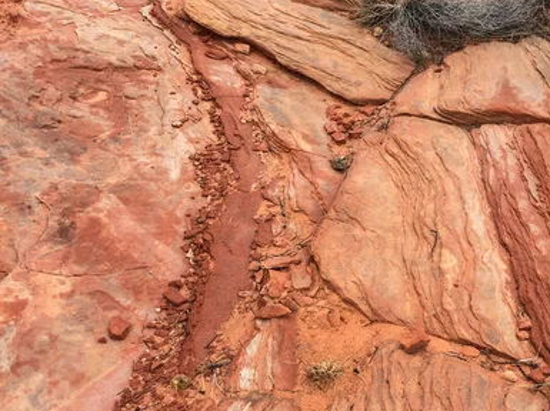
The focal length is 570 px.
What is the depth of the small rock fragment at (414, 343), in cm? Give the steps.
Edge pixels: (400, 343), (428, 343)
True size ≈ 14.2 cm
Apparent size = 428 - 400 = 28 px
Depth = focal length × true size / apparent size = 570 × 14.2 / 28 = 289.1 cm
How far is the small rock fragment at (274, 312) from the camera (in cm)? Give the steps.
Edge pixels: (256, 314), (291, 310)
True size ≈ 19.8 cm
Apparent size = √((291 - 256)² + (314 - 310)²) = 35 px
Depth = focal length × true size / apparent size = 570 × 19.8 / 35 = 322.5 cm
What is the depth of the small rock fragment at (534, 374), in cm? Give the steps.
Edge pixels: (522, 365), (542, 384)
True size ≈ 12.5 cm
Apparent size = √((542 - 522)² + (384 - 365)²) = 28 px
Depth = focal length × true size / apparent size = 570 × 12.5 / 28 = 254.5 cm
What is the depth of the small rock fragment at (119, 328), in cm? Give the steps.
Edge pixels: (119, 315), (119, 341)
True size ≈ 13.9 cm
Apparent size = 341 - 315 = 26 px
Depth = focal length × true size / apparent size = 570 × 13.9 / 26 = 304.7 cm
